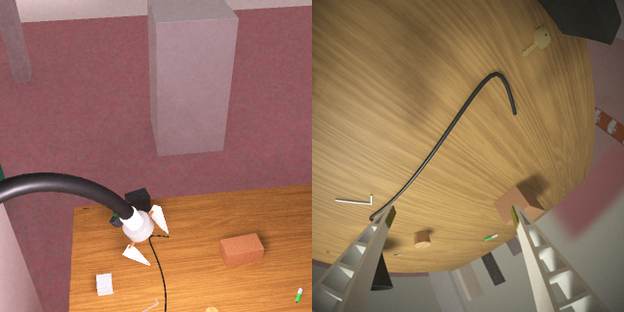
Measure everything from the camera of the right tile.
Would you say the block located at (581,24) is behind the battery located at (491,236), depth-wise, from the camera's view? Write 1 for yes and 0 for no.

0

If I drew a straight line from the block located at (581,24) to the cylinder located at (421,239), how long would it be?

16.0 inches.

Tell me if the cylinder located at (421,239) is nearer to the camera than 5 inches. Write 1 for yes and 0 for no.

0

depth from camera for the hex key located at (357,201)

7.1 inches.

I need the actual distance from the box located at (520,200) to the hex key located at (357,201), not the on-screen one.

10.9 inches.

